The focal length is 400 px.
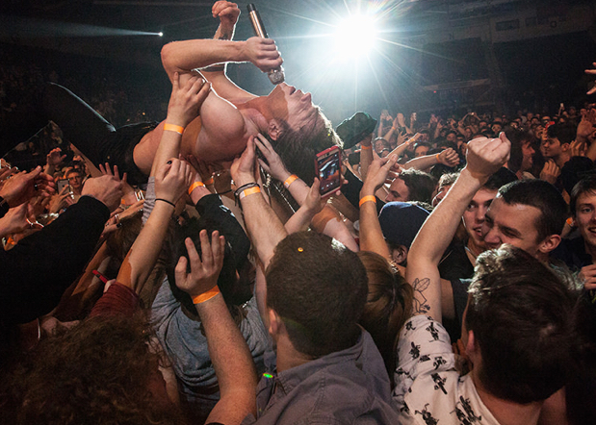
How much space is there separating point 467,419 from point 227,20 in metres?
1.99

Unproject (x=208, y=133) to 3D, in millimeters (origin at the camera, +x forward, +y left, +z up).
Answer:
(1941, 449, 397)

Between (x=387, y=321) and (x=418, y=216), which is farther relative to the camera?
(x=418, y=216)

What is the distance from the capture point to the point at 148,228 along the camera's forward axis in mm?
1462

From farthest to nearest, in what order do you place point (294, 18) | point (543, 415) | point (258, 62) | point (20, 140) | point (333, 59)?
point (333, 59), point (294, 18), point (20, 140), point (258, 62), point (543, 415)

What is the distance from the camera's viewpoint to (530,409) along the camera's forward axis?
104cm

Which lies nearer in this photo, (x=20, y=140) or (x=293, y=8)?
(x=20, y=140)

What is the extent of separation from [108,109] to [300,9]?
7220mm

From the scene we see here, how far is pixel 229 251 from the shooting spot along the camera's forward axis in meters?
1.51

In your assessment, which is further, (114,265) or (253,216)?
(114,265)

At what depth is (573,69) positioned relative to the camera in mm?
15412

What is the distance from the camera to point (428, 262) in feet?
4.92

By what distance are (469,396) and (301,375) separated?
0.43 m

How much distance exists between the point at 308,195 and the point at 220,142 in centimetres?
59

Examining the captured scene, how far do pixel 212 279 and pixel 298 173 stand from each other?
4.75ft

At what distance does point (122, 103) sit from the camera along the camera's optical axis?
13187 mm

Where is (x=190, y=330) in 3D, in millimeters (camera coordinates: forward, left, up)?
(1532, 415, -448)

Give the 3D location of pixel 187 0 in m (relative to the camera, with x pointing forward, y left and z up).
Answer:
(11.53, 3.37, 6.45)

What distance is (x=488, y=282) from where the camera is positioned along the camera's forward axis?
1156mm

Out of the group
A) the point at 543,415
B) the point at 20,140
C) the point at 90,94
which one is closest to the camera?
the point at 543,415

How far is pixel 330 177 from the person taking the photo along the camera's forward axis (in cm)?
200

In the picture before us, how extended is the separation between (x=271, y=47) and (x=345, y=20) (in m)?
12.7

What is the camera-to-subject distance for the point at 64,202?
3.15m
